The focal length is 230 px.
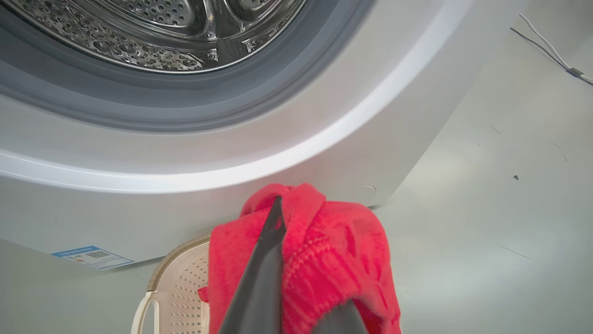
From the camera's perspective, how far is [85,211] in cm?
25.5

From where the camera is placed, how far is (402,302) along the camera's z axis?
42.8 cm

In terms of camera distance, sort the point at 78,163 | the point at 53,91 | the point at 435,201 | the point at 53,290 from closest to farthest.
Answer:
the point at 53,91
the point at 78,163
the point at 53,290
the point at 435,201

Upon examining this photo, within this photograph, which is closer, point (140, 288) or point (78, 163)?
point (78, 163)

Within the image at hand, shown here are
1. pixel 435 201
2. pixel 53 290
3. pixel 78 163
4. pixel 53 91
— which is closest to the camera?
pixel 53 91

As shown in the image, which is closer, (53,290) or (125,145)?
(125,145)

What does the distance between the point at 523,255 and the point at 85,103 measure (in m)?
0.803

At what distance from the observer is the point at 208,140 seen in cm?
25.3

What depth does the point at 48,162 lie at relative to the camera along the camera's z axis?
0.208m

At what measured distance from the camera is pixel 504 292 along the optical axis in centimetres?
44.7

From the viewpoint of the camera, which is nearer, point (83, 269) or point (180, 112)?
point (180, 112)

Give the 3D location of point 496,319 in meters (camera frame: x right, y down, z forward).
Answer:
(0.390, 0.265, 0.416)

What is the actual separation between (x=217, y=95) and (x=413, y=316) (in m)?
0.489

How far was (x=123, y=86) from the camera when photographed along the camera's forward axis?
20.6 centimetres

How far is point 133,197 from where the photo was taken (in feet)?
0.857

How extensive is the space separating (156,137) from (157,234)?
191 millimetres

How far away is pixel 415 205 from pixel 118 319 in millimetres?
661

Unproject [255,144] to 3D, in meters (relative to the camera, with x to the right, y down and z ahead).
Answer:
(-0.049, -0.045, 0.269)

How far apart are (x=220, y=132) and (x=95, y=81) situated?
0.393ft

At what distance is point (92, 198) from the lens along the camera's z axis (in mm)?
242

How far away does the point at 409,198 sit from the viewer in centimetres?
56.3

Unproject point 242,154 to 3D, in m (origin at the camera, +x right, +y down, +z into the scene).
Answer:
(-0.067, -0.035, 0.281)

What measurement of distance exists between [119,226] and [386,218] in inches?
19.88
